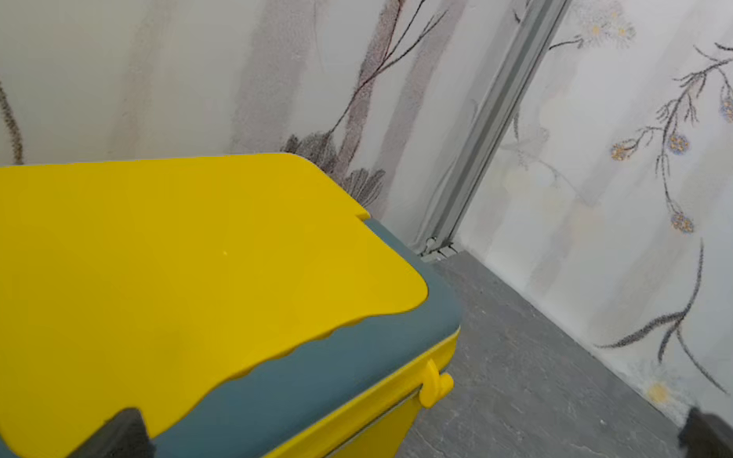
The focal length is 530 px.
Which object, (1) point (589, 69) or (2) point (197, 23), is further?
(1) point (589, 69)

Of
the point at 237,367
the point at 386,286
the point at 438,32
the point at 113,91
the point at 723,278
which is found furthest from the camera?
the point at 723,278

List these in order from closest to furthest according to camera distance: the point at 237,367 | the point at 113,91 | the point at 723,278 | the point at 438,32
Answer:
the point at 237,367 < the point at 113,91 < the point at 438,32 < the point at 723,278

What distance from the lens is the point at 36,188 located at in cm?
20.4

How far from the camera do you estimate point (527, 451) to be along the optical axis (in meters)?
0.414

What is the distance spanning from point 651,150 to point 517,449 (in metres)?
0.348

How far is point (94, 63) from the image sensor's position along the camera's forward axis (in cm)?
29.1

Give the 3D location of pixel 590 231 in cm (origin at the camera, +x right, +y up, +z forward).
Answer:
(27.3, 0.0, 62.0)

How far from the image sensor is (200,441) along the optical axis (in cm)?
15.8

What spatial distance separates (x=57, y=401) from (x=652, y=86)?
1.946 ft

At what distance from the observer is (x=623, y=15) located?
21.52 inches

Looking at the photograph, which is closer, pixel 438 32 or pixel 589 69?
pixel 438 32

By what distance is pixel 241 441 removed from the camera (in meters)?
0.165

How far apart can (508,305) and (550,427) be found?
147 mm

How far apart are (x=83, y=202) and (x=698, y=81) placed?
1.879ft

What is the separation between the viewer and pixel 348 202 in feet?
0.963

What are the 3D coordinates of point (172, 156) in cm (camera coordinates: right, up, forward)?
(-12.6, 4.8, 36.0)

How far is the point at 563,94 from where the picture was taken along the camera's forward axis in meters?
0.607

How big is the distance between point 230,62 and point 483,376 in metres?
0.313

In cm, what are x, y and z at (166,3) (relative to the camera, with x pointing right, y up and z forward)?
(-11.4, 12.3, 29.8)

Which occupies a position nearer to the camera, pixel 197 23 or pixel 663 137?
pixel 197 23

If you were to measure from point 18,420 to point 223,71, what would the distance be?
0.253 meters

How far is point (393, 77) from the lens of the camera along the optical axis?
48.8 cm
